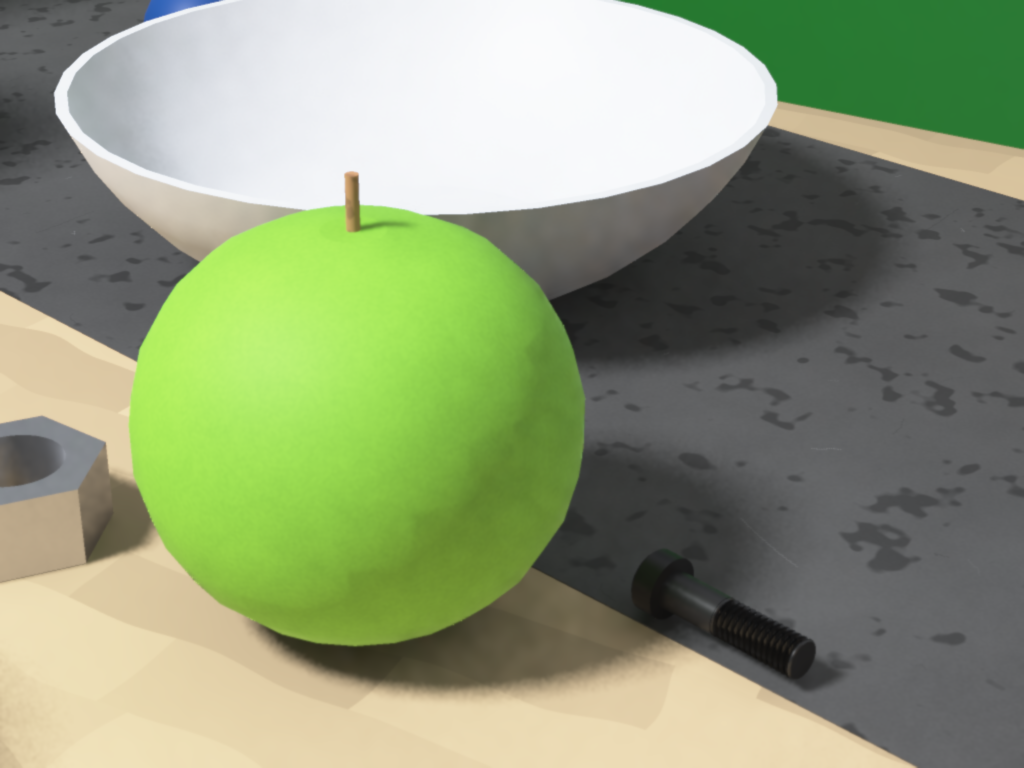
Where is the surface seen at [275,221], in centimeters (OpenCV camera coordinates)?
(-4.2, -2.9, 32.6)

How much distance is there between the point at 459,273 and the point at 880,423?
0.140m

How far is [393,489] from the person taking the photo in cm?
29.6

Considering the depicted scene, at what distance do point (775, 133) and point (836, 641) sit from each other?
273mm

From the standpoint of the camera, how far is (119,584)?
0.355 m

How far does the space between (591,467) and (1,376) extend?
0.141m

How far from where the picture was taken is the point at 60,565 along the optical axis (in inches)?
14.12

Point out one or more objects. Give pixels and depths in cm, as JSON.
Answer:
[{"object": "bowl", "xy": [424, 121], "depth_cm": 54.4}]

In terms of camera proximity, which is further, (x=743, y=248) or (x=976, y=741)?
(x=743, y=248)

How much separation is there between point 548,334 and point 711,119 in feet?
0.635

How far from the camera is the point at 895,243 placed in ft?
1.657

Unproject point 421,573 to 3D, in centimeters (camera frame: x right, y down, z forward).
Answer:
(-1.5, 3.1, 30.5)

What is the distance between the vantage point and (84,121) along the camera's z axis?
464 millimetres

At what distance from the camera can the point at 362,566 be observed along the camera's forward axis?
0.301 metres

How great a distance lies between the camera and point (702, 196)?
17.09 inches

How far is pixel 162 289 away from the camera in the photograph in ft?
1.553

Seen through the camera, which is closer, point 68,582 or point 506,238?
point 68,582

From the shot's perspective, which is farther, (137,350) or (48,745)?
(137,350)
